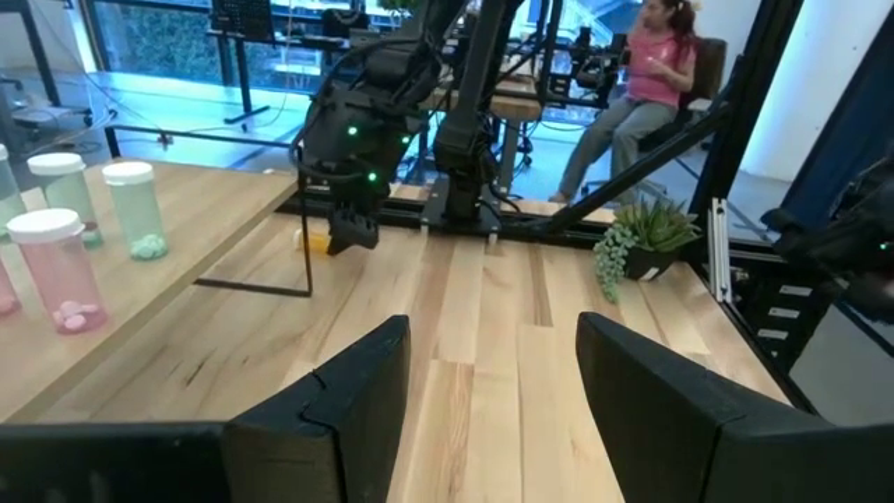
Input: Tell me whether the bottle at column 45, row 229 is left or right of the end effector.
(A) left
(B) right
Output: A
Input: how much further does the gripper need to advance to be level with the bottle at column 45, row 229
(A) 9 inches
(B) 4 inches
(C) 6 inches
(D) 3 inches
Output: B
